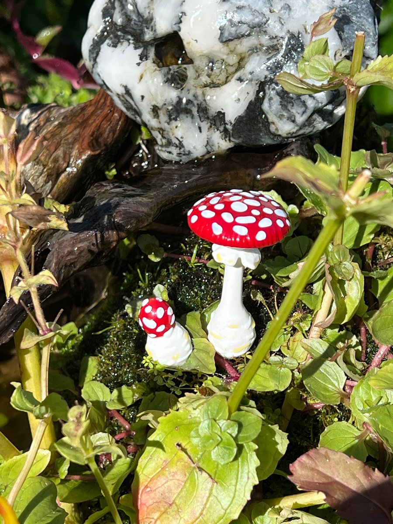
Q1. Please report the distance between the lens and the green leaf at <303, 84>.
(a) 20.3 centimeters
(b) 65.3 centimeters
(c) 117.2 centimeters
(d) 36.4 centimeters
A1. (a)

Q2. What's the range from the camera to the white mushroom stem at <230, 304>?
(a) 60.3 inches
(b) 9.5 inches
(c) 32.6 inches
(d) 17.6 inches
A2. (b)

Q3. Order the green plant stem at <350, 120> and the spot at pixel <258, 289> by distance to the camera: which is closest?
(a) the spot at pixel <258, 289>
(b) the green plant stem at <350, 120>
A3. (b)

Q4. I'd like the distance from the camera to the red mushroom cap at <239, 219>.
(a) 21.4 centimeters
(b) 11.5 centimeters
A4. (a)

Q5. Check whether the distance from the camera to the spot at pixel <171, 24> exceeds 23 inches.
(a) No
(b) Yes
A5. (a)

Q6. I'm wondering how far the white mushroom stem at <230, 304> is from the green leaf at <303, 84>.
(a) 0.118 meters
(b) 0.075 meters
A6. (b)

